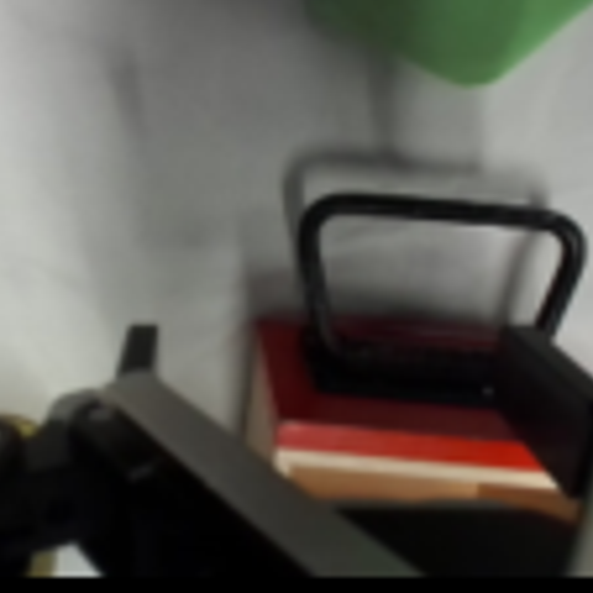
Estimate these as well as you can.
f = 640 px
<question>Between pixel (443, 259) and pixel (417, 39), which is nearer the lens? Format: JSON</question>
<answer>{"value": "pixel (417, 39)"}</answer>
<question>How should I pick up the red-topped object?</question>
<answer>Try the black loop on top.</answer>
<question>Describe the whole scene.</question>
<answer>A red-topped object with a black loop on it sits against a pale grey-white backdrop. Dark gripper parts fill the lower part of the view, and something green pokes in at the top. The image is blurry.</answer>
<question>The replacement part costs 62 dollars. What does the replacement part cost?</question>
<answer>The replacement part costs 62 dollars.</answer>
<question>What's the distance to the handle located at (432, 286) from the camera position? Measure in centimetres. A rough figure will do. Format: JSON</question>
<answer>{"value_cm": 28}</answer>
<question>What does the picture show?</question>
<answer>A blurry close-up shows dark gripper parts near a red-topped object with a black loop on it.</answer>
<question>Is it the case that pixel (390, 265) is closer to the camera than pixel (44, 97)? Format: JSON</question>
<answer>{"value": false}</answer>
